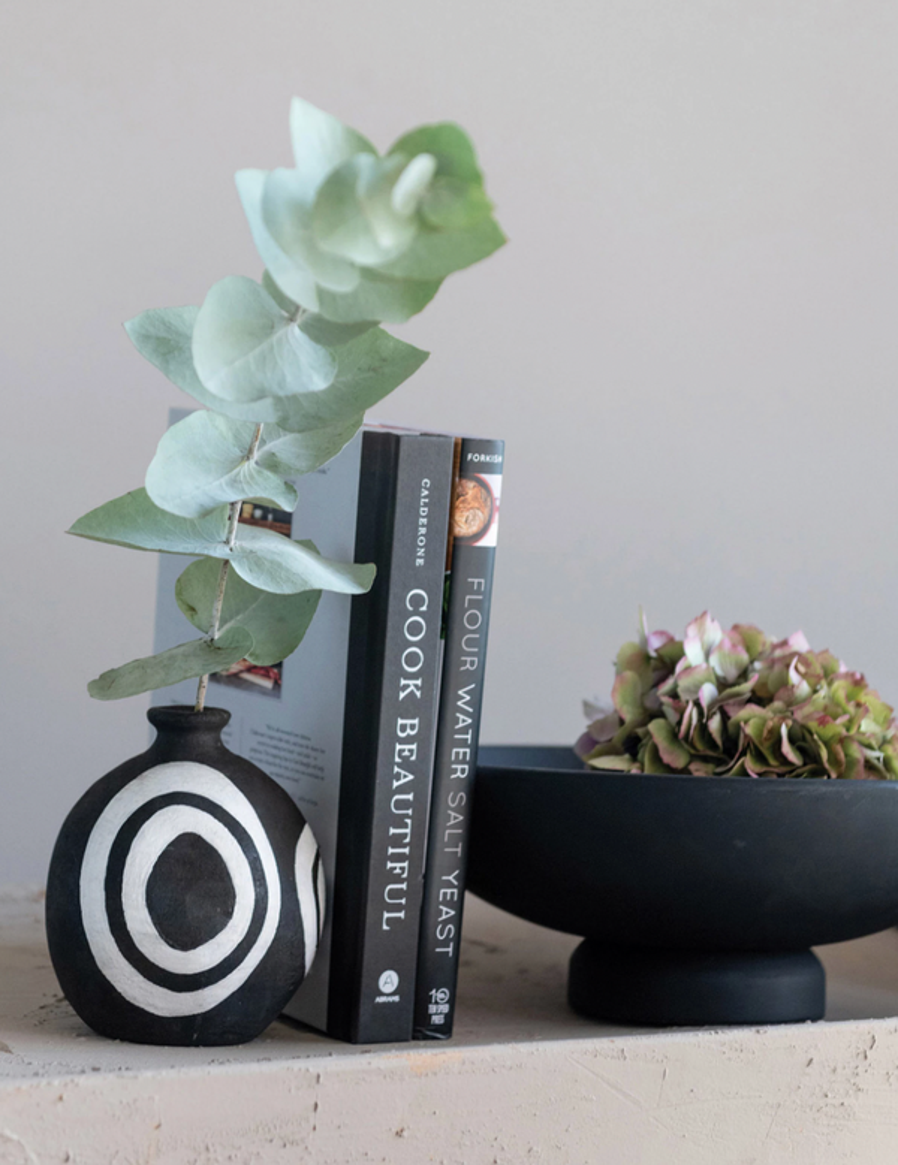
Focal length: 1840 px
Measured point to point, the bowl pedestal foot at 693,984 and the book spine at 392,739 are 20.1 cm apart.
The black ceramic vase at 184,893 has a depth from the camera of 75.8 cm.
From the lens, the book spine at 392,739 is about 80.9 cm away.
